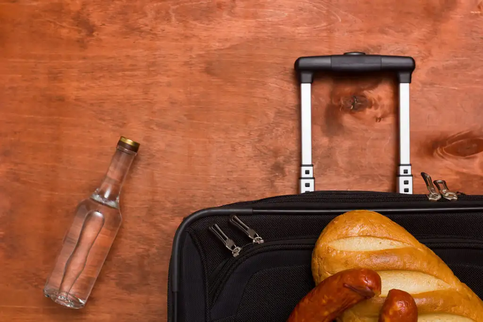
which is deeper the metal zipper pull located at (246, 229) or the black handle grip located at (355, 64)
Answer:
The black handle grip is deeper.
Tell me the distance from the camera to the glass bottle located at (91, 234).
Answer:
Around 70.5 centimeters.
Report the depth value at the bottle neck located at (114, 178).
Answer:
Its depth is about 70.7 centimeters.
Is the telescopic luggage handle located at (355, 66) more distant from the camera than 100 centimeters? Write 1 for yes and 0 for no.
Answer:
0
how far between the black handle grip located at (355, 64) and pixel (283, 58)
Answer:
10.0 centimeters or so.
Does pixel (129, 183) or pixel (385, 237) sit farther from the camera?
Answer:
Pixel (129, 183) sits farther back.
what is distance between the bottle neck located at (114, 178) and the telescopic luggage handle located at (355, 66)
Answer:
35.4 centimeters or so.
